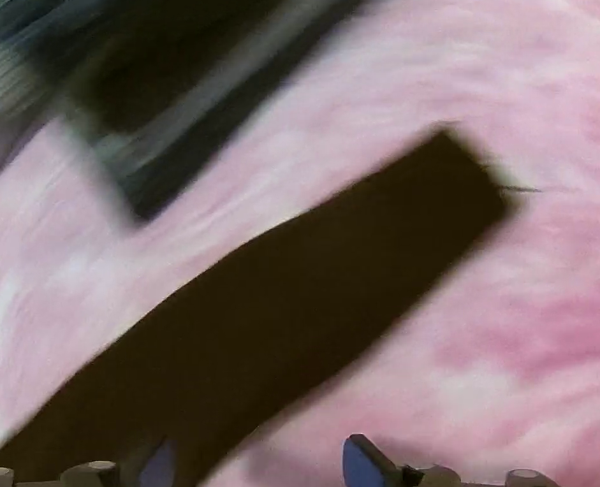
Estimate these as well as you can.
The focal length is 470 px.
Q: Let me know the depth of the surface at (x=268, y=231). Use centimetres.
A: approx. 19.9 cm
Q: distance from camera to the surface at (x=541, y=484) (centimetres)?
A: approx. 7.3 cm
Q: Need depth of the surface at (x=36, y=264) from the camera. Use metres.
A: approx. 0.278 m
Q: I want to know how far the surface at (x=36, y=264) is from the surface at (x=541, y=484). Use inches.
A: approx. 12.2 in
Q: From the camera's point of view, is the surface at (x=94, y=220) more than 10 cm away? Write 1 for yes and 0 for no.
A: 1
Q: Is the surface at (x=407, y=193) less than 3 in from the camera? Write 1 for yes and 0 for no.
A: 0
